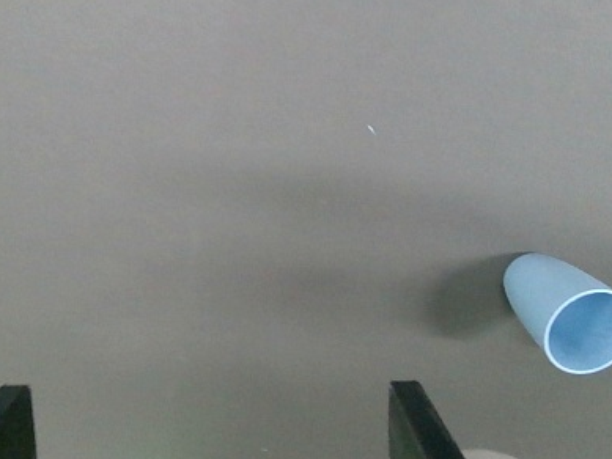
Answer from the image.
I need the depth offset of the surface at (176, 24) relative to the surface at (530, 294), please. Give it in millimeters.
-76

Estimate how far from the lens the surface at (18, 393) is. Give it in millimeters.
143

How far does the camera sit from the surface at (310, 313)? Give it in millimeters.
597

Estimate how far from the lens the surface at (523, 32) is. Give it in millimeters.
529

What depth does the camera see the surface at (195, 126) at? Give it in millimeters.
516

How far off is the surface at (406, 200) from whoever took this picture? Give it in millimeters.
570

